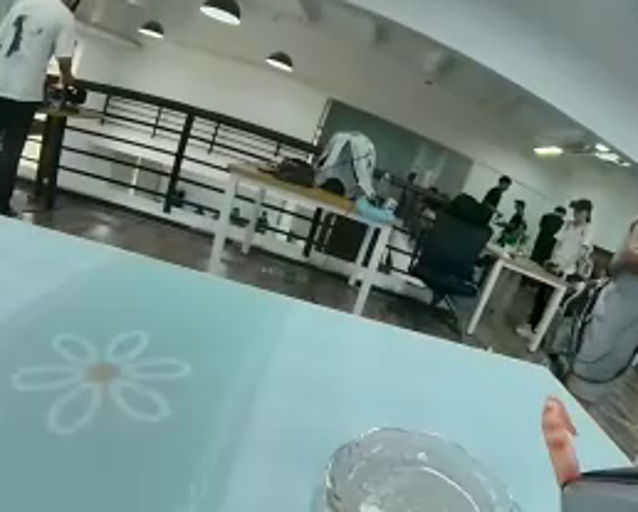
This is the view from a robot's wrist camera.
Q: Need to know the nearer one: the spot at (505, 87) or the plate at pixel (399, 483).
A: plate at pixel (399, 483)
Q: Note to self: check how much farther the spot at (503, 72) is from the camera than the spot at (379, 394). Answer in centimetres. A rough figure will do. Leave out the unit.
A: 221
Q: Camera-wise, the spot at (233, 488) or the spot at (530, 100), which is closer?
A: spot at (233, 488)
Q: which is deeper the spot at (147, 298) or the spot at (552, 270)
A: spot at (552, 270)
